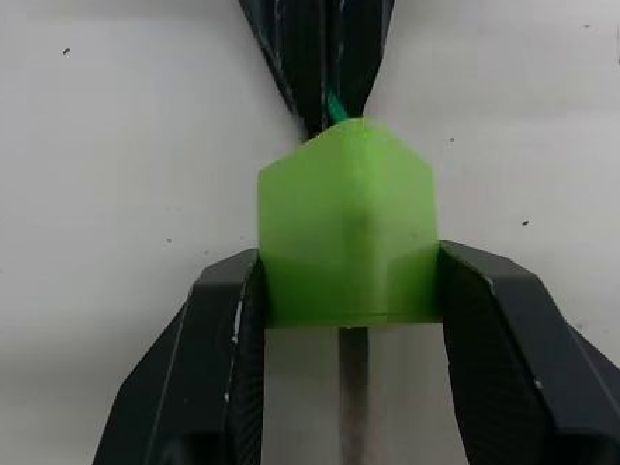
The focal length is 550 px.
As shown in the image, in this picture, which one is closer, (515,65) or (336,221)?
(336,221)

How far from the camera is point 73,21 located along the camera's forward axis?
11.3 cm

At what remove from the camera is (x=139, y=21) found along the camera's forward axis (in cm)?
11.3

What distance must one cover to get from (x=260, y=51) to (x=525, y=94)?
58 millimetres

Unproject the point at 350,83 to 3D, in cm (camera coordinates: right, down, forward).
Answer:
(0.7, -2.7, 10.1)

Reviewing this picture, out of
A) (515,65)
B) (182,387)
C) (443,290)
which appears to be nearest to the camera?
(182,387)

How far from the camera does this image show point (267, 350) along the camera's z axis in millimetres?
99

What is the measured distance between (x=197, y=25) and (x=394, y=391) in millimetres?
83

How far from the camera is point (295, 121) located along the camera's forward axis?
10.9 cm

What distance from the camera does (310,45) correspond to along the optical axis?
0.099 m

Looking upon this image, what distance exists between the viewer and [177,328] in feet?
0.235

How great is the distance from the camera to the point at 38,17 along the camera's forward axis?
0.112 metres

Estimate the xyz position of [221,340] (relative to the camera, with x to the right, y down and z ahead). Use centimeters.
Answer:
(-1.1, 1.3, 6.8)

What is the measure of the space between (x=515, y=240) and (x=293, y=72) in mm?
55

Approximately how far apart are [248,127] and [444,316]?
0.053 meters

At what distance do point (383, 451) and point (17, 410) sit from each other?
6.5 centimetres

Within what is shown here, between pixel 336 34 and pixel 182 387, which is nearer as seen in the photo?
pixel 182 387

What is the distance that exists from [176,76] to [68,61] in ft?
0.073

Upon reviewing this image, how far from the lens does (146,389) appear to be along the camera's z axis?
64mm

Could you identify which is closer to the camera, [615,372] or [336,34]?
[615,372]

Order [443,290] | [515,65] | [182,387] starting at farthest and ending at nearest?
1. [515,65]
2. [443,290]
3. [182,387]

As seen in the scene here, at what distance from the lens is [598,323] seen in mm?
110

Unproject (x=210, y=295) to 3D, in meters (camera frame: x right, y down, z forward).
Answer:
(-0.014, 0.009, 0.076)
